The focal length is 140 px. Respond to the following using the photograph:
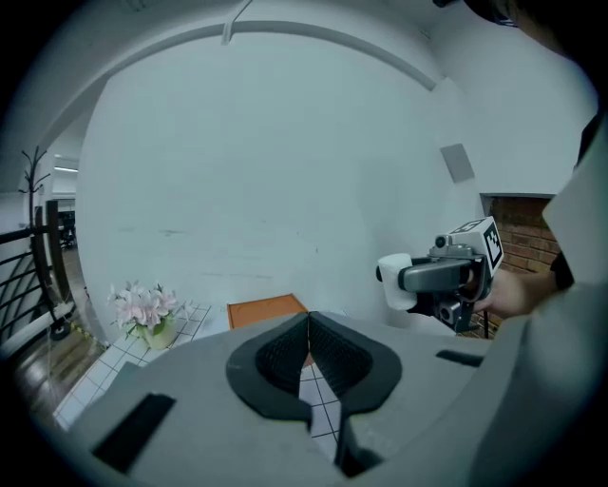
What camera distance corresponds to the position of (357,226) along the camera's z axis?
551mm

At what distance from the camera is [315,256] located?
54.5 cm

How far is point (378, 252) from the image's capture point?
58.7cm

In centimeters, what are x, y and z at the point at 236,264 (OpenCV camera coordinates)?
(-25.3, 8.4, 49.8)

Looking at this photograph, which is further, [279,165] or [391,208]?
[391,208]

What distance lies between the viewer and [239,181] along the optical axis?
0.452 meters

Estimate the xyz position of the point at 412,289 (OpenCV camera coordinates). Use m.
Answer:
(0.113, 0.049, 0.125)

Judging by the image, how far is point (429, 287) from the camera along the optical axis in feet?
0.399

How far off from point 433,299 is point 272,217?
47.9 cm

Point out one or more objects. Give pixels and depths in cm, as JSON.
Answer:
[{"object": "roll", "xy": [391, 282], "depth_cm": 14.4}, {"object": "orange box", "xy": [266, 309], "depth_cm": 44.7}]

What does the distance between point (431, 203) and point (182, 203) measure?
1136 mm

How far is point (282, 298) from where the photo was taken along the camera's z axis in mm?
524

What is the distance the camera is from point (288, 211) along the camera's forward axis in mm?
498

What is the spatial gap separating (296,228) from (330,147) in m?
0.331

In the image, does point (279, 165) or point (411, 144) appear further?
point (411, 144)

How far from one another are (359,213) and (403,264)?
0.437 metres

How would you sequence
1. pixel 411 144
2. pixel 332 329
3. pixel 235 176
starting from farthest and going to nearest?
1. pixel 411 144
2. pixel 235 176
3. pixel 332 329

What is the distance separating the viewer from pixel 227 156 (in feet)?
1.403
